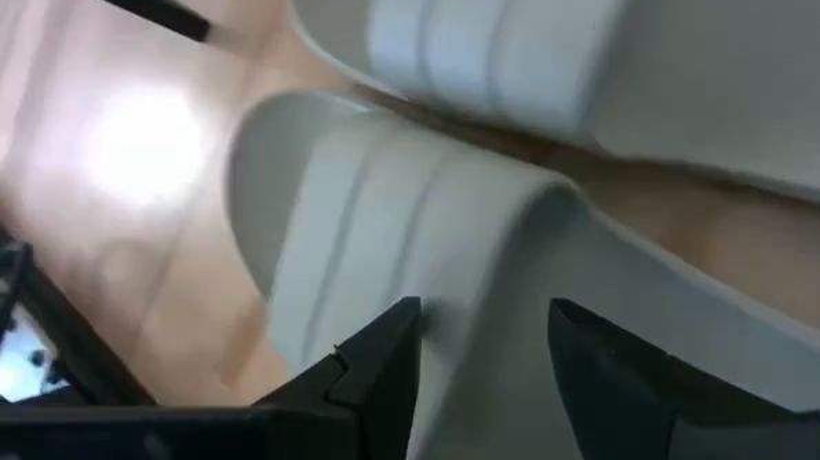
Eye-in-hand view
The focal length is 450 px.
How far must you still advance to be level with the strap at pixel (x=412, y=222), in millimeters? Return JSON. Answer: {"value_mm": 17}
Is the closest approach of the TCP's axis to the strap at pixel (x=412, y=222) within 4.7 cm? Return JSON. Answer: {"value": true}
